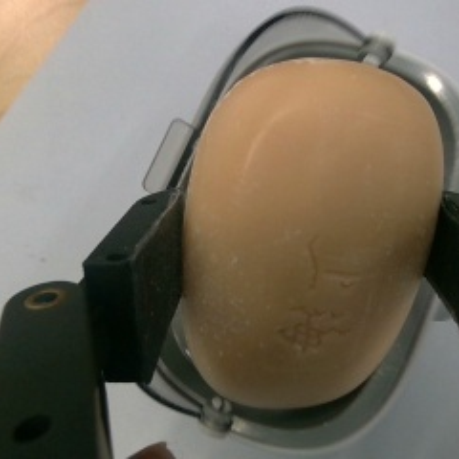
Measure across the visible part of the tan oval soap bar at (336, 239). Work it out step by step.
True span ≈ 5.5 cm
Edges: (186, 214), (427, 255)
Span in pixels = √((427 - 186)² + (255 - 214)²) = 244 px
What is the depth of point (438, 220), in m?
0.098
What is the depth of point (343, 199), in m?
0.082
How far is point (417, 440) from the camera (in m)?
0.161
